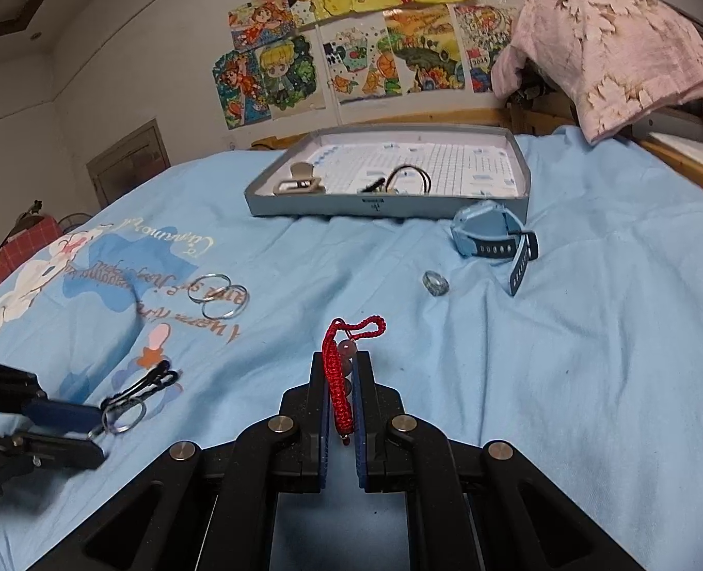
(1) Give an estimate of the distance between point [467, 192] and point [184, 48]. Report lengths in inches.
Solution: 63.1 in
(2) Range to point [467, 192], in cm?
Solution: 35.2 cm
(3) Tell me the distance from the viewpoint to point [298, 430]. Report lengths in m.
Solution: 0.076 m
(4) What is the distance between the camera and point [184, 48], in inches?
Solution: 42.7 in
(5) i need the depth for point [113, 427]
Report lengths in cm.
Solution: 13.4 cm
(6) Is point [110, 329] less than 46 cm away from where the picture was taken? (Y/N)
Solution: Y
